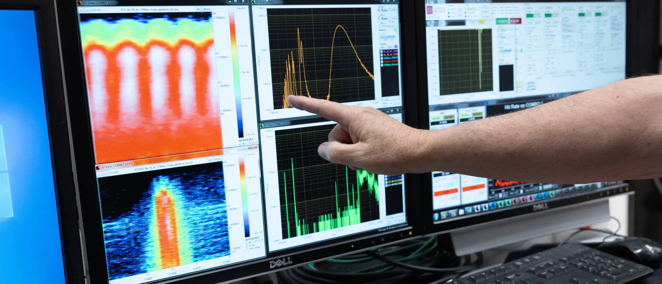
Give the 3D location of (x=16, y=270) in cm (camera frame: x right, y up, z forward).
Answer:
(-36, -15, 57)

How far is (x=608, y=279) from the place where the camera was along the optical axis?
0.86 metres

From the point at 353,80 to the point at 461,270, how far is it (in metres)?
0.45

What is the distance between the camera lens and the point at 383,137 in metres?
0.70

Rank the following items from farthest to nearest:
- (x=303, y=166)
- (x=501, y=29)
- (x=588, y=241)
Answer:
(x=588, y=241) > (x=501, y=29) > (x=303, y=166)

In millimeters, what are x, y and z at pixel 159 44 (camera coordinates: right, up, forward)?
(-252, 143, 730)

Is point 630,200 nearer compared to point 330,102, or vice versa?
point 330,102

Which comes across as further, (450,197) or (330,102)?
(450,197)

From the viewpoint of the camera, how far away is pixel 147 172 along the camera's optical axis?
29.0 inches

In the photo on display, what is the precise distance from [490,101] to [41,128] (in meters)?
0.79

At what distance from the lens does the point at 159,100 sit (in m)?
0.74

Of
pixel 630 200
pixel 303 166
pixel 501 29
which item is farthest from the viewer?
pixel 630 200

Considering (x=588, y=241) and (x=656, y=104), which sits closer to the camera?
(x=656, y=104)

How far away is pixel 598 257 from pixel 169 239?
2.61 feet

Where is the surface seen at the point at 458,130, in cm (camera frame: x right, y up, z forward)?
(18, 2, 71)

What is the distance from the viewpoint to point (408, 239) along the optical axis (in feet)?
3.06

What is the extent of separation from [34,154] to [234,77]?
0.30 m

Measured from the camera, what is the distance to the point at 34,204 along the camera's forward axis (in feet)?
1.89

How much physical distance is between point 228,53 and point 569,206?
0.82 metres

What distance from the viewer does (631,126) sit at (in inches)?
24.8

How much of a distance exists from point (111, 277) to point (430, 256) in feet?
2.17

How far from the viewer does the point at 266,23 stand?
0.80 m

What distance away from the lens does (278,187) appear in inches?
32.5
